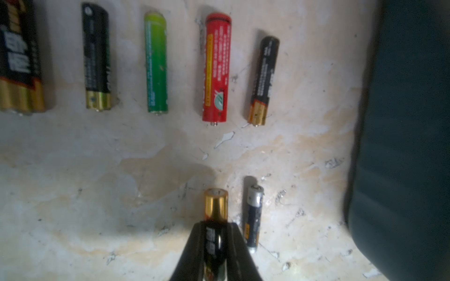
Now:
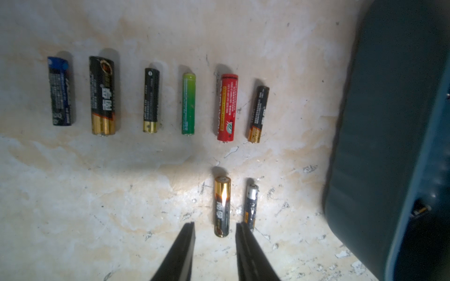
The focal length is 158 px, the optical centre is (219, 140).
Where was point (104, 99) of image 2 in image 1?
[11, 52]
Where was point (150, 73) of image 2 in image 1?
[88, 11]
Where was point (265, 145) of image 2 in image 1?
[273, 129]
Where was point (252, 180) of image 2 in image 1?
[255, 179]
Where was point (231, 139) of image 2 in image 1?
[223, 119]
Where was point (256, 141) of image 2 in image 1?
[261, 123]
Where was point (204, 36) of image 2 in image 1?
out of view
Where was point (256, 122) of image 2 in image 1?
[260, 94]
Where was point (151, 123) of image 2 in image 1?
[98, 94]
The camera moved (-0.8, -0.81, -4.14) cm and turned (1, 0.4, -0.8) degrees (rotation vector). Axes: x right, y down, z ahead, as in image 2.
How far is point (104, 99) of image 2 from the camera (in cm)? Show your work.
In image 1: (11, 52)
Lens distortion: small
Corrected for the turn = (11, 52) rotated by (-1, -0.4, 0.8) degrees = (11, 52)
Shift in x = 11 - 104 = -93 px
Pixels from centre = 11 - 219 = -208 px
Depth = (focal length * move right - pixels from centre * move ahead) / shift = (158 * (-0.8) - (-208) * (-4.14)) / (-93) = (-126.4 - 861.12) / (-93) = -987.52 / (-93) = 10.6 cm
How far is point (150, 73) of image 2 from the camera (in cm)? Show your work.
In image 1: (88, 11)
Lens distortion: small, but non-square pixels can throw off triangulation
Depth ≈ 11.0 cm
